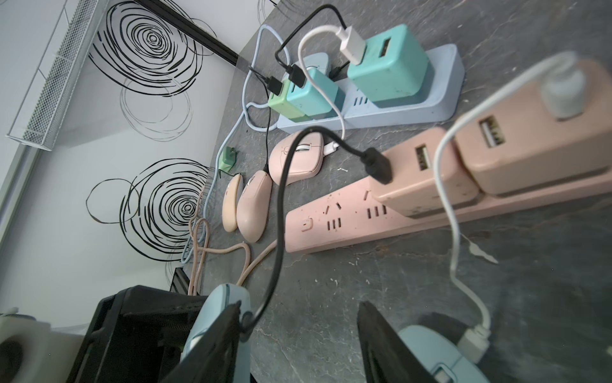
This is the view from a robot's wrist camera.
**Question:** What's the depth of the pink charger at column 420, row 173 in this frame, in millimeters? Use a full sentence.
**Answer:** The pink charger at column 420, row 173 sits 97 mm from the camera.

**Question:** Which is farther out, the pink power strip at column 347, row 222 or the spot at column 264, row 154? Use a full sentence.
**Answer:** Comparing how far the pink power strip at column 347, row 222 and the spot at column 264, row 154 are from the camera, the farther is the spot at column 264, row 154.

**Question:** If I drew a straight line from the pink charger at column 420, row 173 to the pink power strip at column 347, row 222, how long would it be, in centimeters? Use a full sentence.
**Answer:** The pink power strip at column 347, row 222 lies at a distance from the pink charger at column 420, row 173 of about 8.9 cm.

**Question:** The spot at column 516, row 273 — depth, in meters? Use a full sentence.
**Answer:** Along the camera's viewing axis, the spot at column 516, row 273 is 0.118 m out.

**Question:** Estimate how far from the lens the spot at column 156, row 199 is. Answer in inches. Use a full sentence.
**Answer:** Looking through the camera, the spot at column 156, row 199 is about 26.4 in away.

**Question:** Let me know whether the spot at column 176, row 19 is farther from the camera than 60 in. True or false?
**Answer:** false

